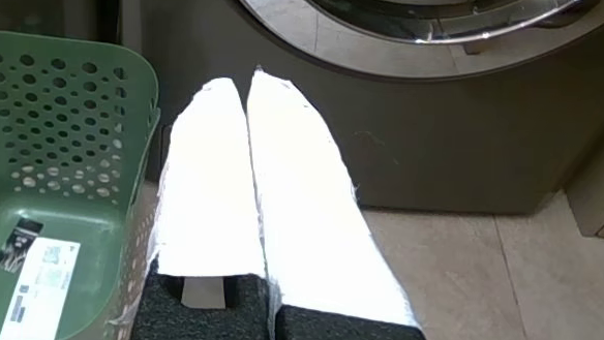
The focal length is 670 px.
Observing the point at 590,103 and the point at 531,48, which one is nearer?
the point at 531,48

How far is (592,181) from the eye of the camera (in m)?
1.099

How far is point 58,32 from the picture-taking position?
32.13 inches

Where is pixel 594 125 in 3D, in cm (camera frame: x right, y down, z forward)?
(38.1, -6.2, 95.5)

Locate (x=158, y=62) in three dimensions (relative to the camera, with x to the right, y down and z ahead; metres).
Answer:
(-0.183, -0.140, 0.839)

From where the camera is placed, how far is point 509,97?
0.890 metres

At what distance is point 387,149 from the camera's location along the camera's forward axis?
963 millimetres

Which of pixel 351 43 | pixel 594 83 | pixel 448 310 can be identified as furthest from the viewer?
pixel 448 310

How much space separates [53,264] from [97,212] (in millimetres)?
99

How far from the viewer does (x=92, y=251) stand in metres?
0.936

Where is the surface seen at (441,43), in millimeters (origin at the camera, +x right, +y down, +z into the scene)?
(156, -146, 791)

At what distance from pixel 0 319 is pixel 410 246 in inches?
23.61

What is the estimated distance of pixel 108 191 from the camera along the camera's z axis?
0.944 m

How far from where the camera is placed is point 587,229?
3.709 feet

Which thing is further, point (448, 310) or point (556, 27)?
point (448, 310)

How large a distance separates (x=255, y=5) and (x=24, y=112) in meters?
0.345

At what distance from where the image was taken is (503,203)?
108.1 cm

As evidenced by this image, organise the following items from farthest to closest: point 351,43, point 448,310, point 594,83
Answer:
point 448,310, point 594,83, point 351,43

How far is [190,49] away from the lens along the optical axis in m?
0.815

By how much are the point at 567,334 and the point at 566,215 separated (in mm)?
208

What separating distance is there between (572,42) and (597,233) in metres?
0.419

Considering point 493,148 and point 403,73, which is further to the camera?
point 493,148

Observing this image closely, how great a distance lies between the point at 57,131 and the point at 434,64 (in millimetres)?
493
